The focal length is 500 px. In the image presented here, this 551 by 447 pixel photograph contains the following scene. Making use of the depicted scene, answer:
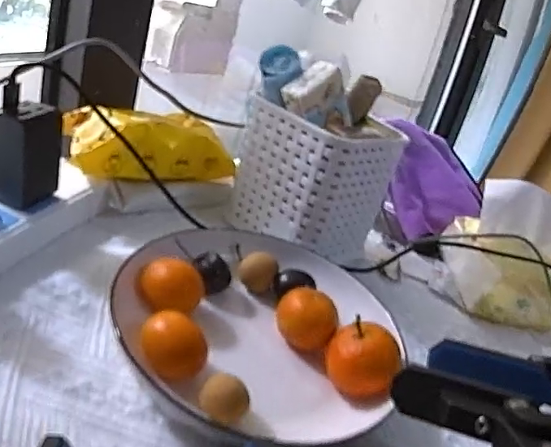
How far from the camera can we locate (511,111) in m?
1.087

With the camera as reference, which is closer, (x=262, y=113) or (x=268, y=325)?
(x=268, y=325)

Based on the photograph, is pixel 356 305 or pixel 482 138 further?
pixel 482 138

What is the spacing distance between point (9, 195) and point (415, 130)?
1.412ft

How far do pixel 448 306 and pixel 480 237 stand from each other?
0.228 ft

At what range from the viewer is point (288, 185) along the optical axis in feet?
1.198

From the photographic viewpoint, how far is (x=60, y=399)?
21.8 centimetres

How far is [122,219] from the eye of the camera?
1.252 feet

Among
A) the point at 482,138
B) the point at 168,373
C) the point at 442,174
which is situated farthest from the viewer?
the point at 482,138

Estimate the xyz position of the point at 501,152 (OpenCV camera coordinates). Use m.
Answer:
(0.521, -0.180, 1.054)

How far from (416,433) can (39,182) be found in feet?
0.960

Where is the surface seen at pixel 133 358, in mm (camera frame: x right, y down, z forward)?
(-65, 62, 218)

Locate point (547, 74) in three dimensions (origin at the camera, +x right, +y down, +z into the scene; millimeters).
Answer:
(621, -358, 967)

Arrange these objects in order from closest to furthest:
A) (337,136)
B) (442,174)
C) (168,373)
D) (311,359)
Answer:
1. (168,373)
2. (311,359)
3. (337,136)
4. (442,174)

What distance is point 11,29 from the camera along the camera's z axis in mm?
448

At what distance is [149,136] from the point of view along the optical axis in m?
0.379

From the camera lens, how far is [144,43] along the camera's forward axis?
428 millimetres

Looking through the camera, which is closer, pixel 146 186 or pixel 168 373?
pixel 168 373

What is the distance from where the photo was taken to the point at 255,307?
0.322m

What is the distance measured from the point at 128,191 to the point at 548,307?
15.50 inches

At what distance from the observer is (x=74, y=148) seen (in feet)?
1.217

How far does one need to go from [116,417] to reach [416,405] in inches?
5.66

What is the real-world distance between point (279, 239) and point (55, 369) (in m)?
0.181
